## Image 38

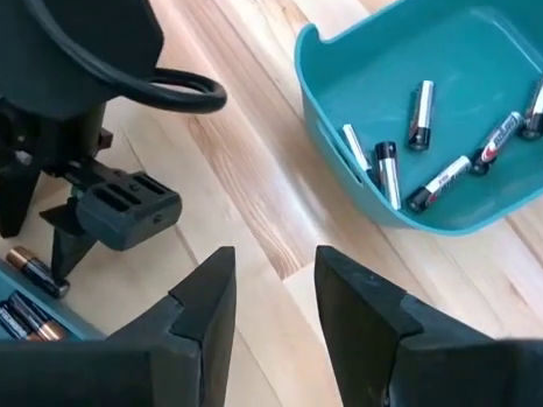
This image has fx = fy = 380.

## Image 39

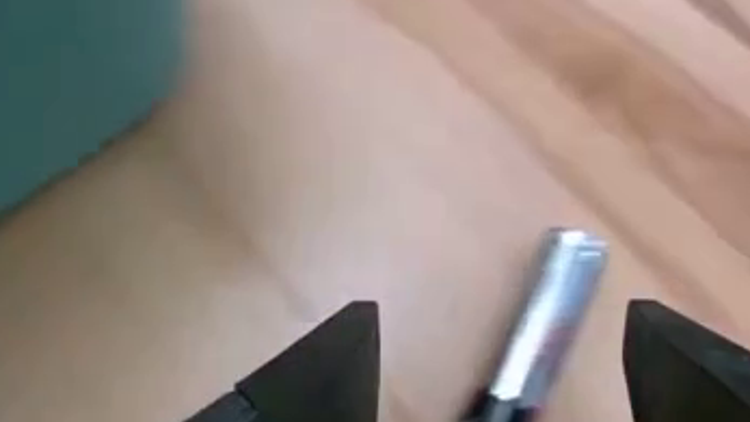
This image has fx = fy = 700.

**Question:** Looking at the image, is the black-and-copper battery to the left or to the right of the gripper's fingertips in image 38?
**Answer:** Left

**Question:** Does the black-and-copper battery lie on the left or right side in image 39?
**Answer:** Right

